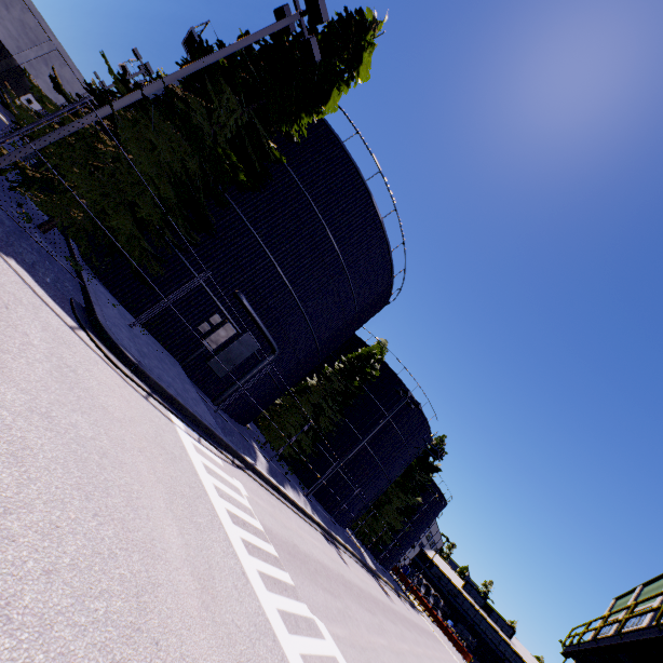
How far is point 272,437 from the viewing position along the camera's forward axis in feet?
71.5

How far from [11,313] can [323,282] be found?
43.6 ft

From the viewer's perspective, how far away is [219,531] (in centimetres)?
590

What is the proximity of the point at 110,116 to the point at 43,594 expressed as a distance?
435 inches

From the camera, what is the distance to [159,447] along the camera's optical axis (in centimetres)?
627

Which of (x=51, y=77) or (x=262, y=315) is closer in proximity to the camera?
(x=51, y=77)

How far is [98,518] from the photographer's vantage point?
11.2 feet

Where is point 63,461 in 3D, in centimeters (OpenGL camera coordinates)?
(-279, -135, -356)

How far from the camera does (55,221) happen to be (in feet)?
33.8

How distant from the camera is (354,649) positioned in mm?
7850

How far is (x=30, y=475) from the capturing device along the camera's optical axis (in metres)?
3.02

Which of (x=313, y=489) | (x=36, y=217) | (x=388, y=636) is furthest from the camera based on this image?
(x=313, y=489)

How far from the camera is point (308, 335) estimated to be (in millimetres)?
18376

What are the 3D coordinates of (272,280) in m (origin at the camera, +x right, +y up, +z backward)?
(-2.73, 2.38, -15.81)

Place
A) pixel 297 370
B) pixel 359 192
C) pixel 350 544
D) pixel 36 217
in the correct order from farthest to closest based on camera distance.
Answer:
pixel 350 544
pixel 297 370
pixel 359 192
pixel 36 217

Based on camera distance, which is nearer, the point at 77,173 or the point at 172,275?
the point at 77,173

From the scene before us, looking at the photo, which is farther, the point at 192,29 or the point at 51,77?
the point at 192,29

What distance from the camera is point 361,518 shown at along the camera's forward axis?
40.0 metres

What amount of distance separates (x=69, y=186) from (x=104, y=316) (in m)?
3.93

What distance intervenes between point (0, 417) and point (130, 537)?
1735 mm

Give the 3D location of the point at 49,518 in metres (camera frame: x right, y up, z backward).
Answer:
(-2.36, -1.56, -2.86)

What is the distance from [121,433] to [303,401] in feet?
59.4

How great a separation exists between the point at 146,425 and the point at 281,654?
166 inches
